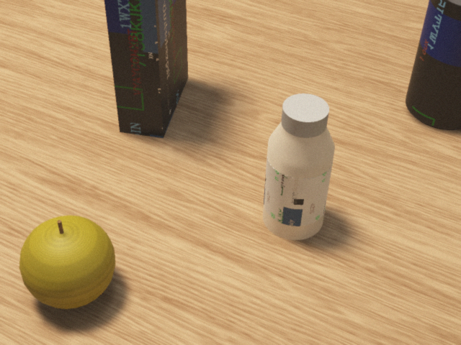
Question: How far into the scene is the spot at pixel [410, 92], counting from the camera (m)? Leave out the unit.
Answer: 0.597

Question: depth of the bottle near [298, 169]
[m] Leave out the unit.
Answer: 0.449

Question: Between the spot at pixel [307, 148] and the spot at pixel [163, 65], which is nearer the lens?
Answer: spot at pixel [307, 148]

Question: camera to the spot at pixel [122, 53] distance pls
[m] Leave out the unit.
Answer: 0.525

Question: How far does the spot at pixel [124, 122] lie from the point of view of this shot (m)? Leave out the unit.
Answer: 0.572

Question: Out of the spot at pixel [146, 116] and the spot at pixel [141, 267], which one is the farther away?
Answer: spot at pixel [146, 116]

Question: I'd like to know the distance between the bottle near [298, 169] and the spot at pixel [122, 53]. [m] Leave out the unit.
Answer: 0.173

